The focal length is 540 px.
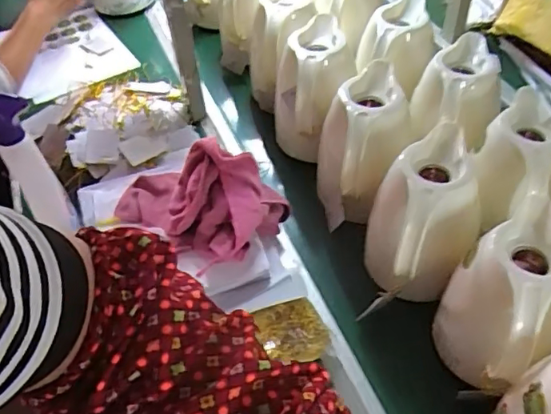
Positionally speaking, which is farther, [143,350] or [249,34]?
[249,34]

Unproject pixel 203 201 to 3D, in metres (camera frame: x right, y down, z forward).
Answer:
(-0.084, -0.007, 0.637)

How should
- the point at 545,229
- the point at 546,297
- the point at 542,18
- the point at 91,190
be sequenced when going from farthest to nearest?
the point at 542,18 → the point at 91,190 → the point at 545,229 → the point at 546,297

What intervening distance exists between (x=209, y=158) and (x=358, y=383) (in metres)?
0.331

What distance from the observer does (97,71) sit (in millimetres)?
1065

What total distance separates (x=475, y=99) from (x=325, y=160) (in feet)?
0.777

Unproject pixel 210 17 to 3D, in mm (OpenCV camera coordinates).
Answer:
(-122, -361, 1027)

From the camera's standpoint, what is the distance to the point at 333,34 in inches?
31.84

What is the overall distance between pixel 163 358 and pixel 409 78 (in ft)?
2.120

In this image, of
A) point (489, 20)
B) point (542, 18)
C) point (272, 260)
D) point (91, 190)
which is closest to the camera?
point (272, 260)

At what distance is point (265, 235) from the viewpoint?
0.667 metres

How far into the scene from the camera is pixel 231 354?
33.3cm

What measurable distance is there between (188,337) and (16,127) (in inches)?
16.06

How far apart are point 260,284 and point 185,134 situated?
0.398 meters

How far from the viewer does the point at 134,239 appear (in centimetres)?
35.2

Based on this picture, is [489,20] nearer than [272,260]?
No

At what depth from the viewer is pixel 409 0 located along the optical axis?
2.774ft

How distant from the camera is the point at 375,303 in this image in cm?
69.4

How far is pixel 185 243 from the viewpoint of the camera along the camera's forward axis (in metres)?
0.649

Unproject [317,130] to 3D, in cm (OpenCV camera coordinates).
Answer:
(6.4, -11.5, 79.6)

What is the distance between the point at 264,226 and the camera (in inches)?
26.18

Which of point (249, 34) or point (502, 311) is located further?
point (249, 34)

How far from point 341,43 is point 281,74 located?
109 mm
